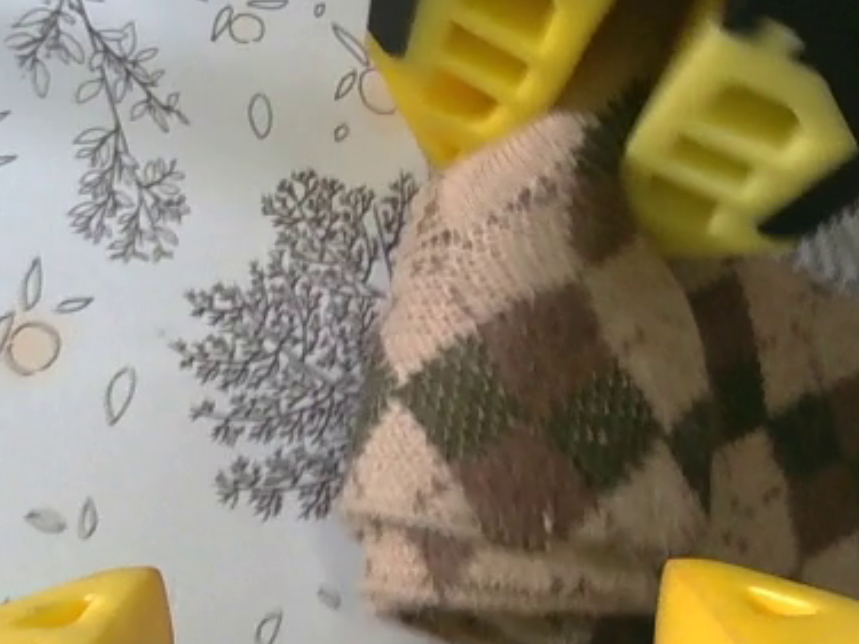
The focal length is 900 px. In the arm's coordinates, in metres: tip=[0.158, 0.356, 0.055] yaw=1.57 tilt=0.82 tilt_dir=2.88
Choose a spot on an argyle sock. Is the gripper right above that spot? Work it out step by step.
Argyle sock: at (656, 393)
Spot straight below the gripper: (368, 607)
Error right in the image ≈ 0.032 m
Error up in the image ≈ 0.025 m
Image right, in the arm's axes = (cos(yaw), sin(yaw)) = (cos(1.57), sin(1.57)) = (0.001, 1.000)
Image up, in the arm's axes = (-sin(yaw), cos(yaw)) = (-1.000, 0.001)
Move = error right × image right + error up × image up = 0.032 × (0.001, 1.000) + 0.025 × (-1.000, 0.001) = (-0.025, 0.032) m
Goal = tip + move = (0.158, 0.356) + (-0.025, 0.032) = (0.133, 0.388) m
Distance to move = √((-0.025)² + 0.032²) = 0.041 m
Lined up (within 0.02 m)? 0.041 ≥ 0.02, so no
